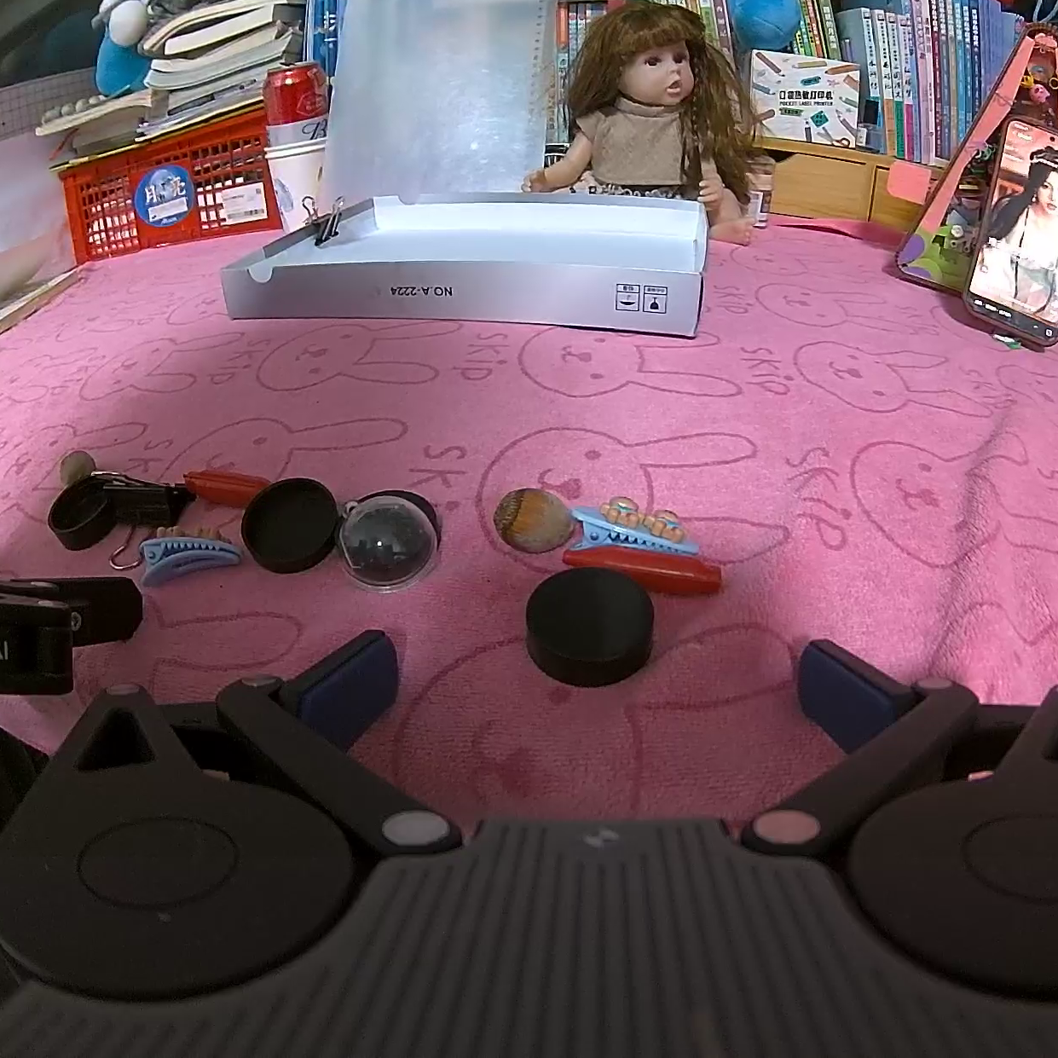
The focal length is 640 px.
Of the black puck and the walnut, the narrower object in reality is the walnut.
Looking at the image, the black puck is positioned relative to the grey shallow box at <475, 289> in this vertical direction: down.
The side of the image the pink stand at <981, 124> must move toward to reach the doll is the left.
